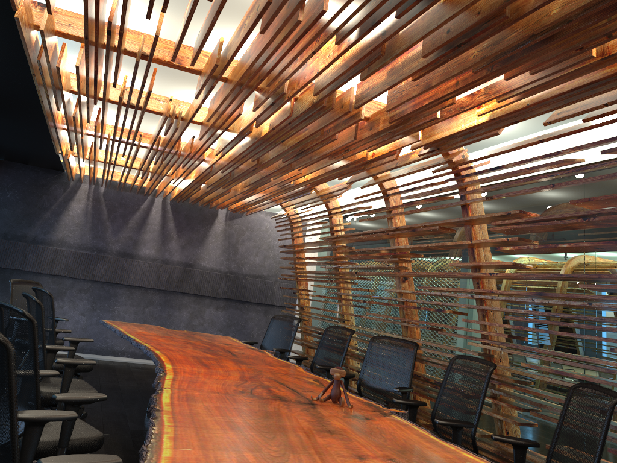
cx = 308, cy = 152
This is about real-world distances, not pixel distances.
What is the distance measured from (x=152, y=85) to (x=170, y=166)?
291cm

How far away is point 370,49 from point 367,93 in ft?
2.54

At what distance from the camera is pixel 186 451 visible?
7.06ft

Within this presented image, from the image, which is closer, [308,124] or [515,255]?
[308,124]

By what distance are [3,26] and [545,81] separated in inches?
144

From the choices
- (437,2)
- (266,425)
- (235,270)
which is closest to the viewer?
(437,2)

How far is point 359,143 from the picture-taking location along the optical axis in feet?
16.2

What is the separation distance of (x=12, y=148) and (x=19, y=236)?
1.91m

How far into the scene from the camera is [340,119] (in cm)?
461

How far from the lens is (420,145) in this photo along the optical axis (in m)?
4.70

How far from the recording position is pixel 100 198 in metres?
9.63

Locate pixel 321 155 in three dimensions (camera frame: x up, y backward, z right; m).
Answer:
(-0.04, -5.41, 0.13)

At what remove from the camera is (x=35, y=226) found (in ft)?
30.0

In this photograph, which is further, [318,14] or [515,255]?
[515,255]

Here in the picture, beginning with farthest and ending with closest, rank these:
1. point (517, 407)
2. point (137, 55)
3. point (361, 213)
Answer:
point (361, 213) > point (517, 407) > point (137, 55)

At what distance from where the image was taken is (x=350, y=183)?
634 cm

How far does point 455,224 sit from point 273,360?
2399 mm

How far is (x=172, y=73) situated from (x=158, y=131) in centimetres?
64

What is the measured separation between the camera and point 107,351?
9.17 meters

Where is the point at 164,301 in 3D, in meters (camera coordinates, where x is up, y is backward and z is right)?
(-2.73, -9.68, -2.64)

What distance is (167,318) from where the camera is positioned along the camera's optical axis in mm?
9643

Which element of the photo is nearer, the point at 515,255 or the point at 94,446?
the point at 94,446

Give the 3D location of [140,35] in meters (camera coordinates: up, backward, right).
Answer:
(0.90, -4.06, -1.29)
